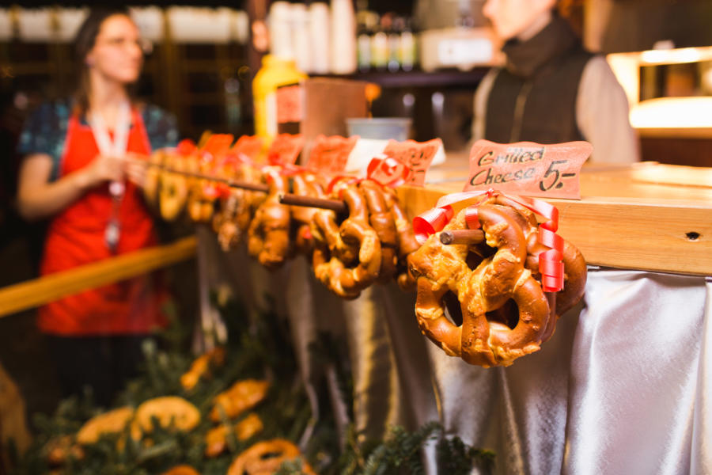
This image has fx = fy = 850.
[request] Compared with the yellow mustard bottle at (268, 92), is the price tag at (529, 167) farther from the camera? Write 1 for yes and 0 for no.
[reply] 0
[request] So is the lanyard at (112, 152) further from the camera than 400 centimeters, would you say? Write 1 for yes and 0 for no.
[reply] 0
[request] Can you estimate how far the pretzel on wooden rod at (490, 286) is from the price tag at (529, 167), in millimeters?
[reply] About 175 millimeters apart.
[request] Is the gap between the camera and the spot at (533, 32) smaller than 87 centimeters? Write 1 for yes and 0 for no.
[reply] 0
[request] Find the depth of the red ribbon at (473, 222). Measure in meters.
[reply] Maybe 0.869 meters.
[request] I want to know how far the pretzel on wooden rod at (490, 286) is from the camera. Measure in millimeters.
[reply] Somewhere near 834 millimeters.
